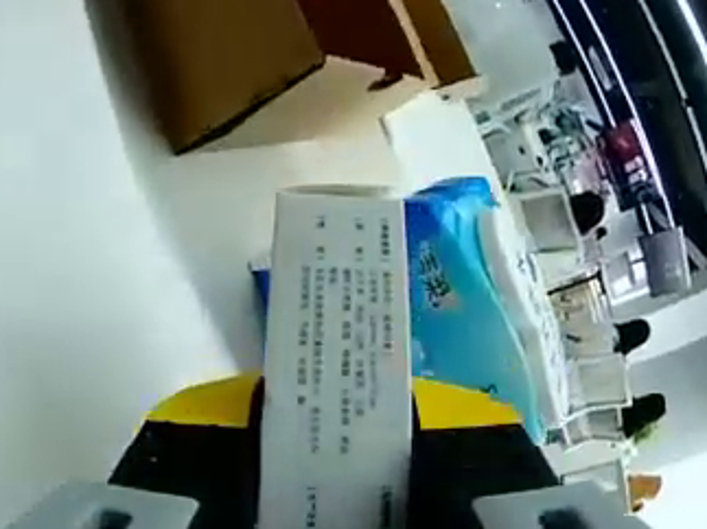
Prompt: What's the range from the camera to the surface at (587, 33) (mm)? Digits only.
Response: 4305

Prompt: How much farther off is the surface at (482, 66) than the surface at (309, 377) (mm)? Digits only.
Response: 954

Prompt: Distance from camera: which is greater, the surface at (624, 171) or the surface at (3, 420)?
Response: surface at (624, 171)

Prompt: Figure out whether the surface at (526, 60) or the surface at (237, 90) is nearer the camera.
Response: surface at (237, 90)

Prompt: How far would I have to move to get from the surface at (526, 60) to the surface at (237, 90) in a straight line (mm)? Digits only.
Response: 1060

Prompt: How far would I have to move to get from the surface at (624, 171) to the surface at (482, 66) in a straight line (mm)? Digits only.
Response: 2482

